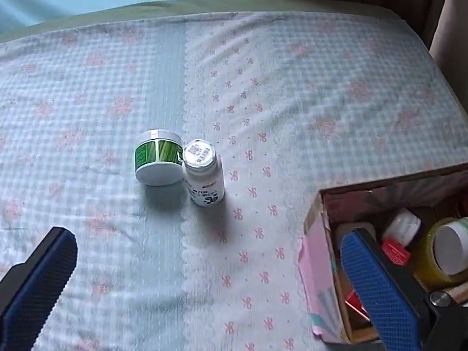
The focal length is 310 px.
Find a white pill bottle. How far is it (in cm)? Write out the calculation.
Position in the image: (204, 172)
Opposite edges: (184, 176), (222, 170)
Span in the image = sqrt((222 - 184)**2 + (176 - 170)**2) = 38 px
True span ~ 4.5 cm
Depth = focal length * true span / span in the image = 310 * 4.5 / 38 = 36.7 cm
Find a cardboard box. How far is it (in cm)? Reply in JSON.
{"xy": [324, 309], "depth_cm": 29.5}
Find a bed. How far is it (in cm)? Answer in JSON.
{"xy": [105, 100], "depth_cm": 55.6}
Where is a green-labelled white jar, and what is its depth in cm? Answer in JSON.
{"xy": [159, 157], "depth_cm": 40.9}
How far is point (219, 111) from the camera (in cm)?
52.4
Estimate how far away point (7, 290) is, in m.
0.069
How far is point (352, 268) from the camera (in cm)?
10.0
